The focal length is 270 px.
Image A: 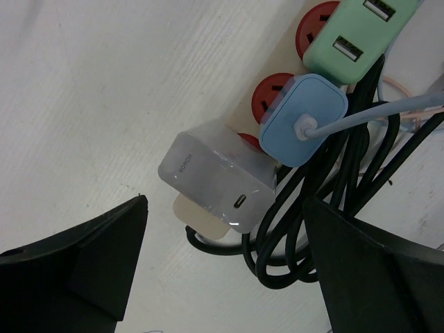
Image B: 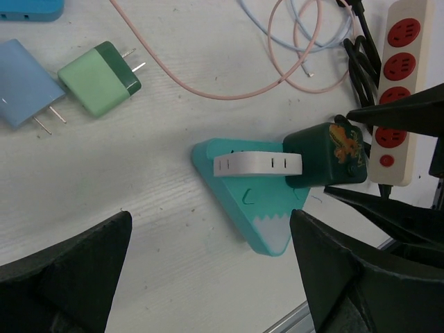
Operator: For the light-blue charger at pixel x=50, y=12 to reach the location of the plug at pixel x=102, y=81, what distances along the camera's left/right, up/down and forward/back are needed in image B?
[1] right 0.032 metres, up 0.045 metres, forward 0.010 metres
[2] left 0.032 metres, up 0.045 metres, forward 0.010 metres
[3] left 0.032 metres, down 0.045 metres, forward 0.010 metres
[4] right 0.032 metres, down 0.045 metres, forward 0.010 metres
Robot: 4
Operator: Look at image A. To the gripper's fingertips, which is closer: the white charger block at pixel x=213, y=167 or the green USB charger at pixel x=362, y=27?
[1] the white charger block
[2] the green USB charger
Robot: 1
